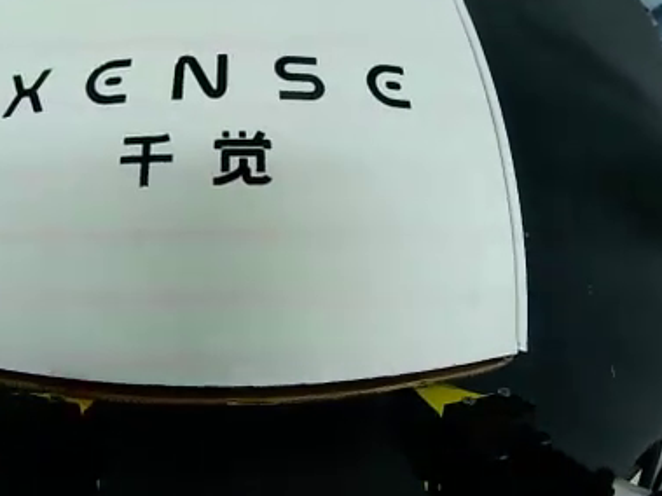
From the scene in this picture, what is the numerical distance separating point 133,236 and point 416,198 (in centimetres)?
6.6

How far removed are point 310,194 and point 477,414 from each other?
0.205ft

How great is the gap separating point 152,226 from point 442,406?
0.079 m

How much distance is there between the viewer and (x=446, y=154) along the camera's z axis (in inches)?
3.60

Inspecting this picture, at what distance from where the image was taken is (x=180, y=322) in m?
0.071

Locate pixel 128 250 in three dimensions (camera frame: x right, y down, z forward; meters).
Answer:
(-0.043, 0.001, 0.070)

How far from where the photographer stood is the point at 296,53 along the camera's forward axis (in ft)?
0.278

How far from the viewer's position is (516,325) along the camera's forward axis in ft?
0.301

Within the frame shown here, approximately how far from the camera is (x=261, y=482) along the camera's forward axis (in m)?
0.115

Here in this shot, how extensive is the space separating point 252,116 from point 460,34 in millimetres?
75

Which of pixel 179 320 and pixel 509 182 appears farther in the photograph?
pixel 509 182

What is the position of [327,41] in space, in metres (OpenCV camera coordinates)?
(0.001, -0.055, 0.087)

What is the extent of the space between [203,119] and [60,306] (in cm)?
5.4

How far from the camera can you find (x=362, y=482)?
0.126 m

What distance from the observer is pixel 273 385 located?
7.5 cm

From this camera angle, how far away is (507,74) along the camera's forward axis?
0.166 meters

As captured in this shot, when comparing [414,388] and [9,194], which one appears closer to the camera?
[9,194]

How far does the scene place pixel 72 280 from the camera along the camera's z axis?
6.6 centimetres

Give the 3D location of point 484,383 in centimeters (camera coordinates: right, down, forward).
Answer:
(6.8, 5.7, 14.3)

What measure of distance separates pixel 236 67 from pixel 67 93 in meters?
0.044

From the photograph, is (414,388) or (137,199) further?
(414,388)
